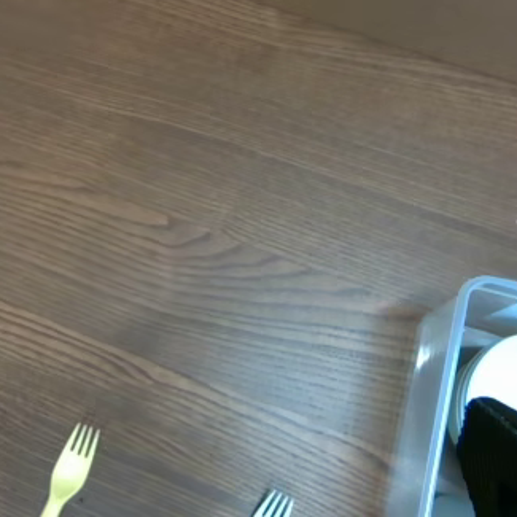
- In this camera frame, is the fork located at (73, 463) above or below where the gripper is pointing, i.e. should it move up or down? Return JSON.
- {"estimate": "down"}
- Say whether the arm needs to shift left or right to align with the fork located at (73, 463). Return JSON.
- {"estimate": "left"}
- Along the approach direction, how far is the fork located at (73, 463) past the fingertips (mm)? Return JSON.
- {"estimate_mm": 207}
